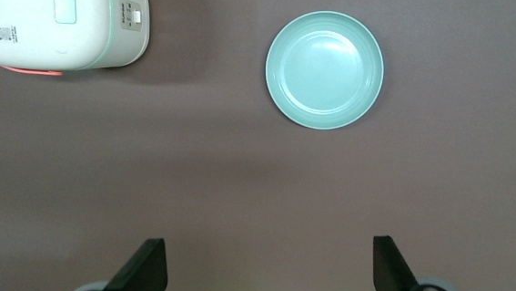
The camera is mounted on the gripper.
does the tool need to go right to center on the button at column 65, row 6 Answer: no
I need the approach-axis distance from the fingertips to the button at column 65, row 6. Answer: 29.6 cm in the pointing direction.
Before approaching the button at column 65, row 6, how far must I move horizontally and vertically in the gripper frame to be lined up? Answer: It's 27.6 cm to the left and 14.8 cm up in the gripper's frame.
